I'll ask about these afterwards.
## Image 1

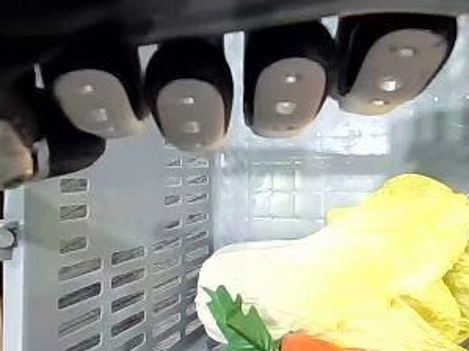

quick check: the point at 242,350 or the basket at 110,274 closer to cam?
the basket at 110,274
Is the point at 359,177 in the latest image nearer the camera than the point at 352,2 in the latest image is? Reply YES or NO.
NO
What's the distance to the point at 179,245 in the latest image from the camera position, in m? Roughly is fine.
0.32 metres
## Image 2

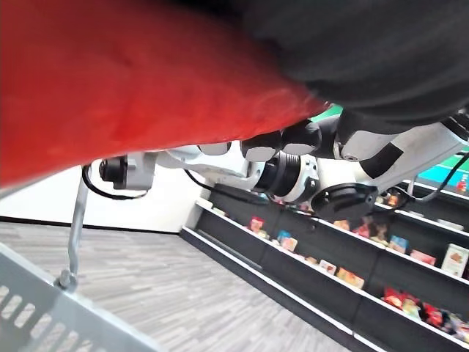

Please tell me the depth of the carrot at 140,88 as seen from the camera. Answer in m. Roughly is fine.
0.05 metres
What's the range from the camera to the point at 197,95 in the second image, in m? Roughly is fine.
0.06 metres
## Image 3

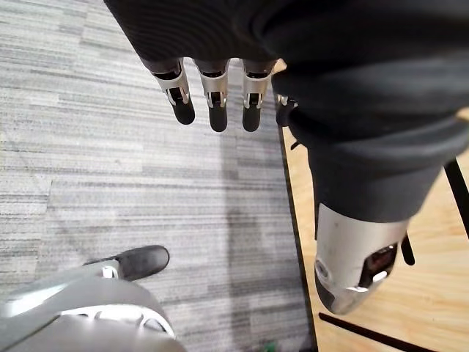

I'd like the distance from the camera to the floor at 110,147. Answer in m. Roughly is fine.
0.61 metres
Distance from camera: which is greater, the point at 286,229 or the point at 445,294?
the point at 286,229
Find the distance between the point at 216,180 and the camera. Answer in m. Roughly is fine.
0.68 metres
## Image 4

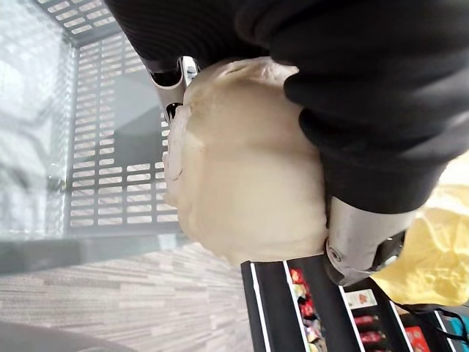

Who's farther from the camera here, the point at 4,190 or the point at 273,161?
the point at 4,190
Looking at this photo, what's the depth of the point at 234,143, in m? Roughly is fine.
0.08 metres
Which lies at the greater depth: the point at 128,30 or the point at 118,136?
the point at 118,136
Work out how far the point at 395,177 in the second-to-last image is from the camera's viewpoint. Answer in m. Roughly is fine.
0.07 metres
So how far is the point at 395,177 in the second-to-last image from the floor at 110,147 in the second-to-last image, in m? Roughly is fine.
0.68 metres
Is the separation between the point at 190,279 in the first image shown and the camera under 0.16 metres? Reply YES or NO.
NO
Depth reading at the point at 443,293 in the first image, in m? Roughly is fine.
0.30 metres
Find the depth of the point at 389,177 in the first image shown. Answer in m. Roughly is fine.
0.32 metres
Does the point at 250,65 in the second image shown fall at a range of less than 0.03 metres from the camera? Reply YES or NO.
NO
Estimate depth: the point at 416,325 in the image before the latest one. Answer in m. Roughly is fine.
0.35 metres
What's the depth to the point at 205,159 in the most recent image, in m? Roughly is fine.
0.09 metres
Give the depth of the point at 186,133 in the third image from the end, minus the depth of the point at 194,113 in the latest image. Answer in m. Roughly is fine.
-0.02 metres
